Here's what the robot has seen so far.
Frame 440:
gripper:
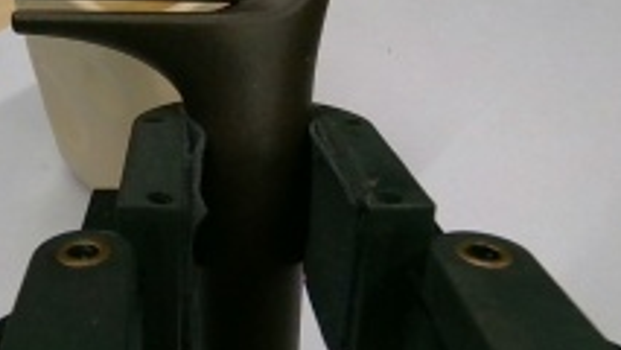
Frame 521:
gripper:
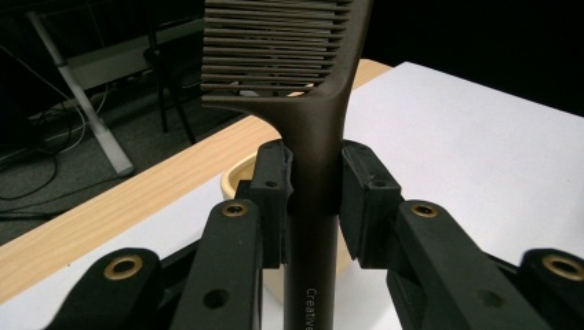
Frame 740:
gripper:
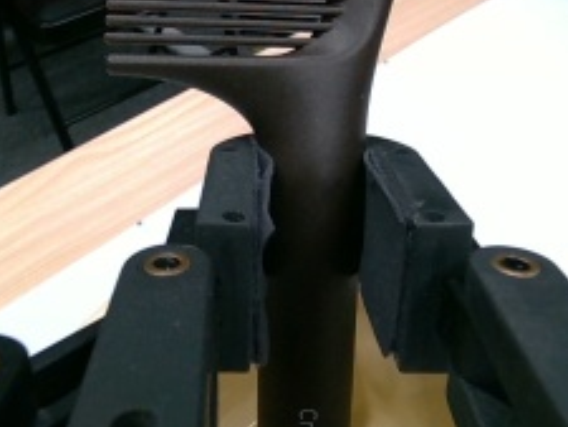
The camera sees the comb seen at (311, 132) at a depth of 10cm.
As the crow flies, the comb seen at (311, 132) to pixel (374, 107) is 26cm.
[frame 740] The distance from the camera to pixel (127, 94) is 138cm.
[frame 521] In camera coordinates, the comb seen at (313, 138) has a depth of 10cm.
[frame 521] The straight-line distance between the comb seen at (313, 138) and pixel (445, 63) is 123cm.
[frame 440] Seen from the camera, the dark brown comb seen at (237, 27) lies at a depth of 9cm.
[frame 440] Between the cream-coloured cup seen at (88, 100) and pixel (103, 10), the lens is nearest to pixel (103, 10).
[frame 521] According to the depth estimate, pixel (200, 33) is 129cm from the camera.
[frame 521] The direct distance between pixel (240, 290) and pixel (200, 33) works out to 142cm.
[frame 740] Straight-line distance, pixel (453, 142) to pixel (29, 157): 116cm.
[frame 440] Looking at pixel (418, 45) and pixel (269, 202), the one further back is pixel (418, 45).
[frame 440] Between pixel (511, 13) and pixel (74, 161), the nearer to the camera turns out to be pixel (74, 161).
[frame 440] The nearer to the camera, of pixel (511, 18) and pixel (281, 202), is pixel (281, 202).
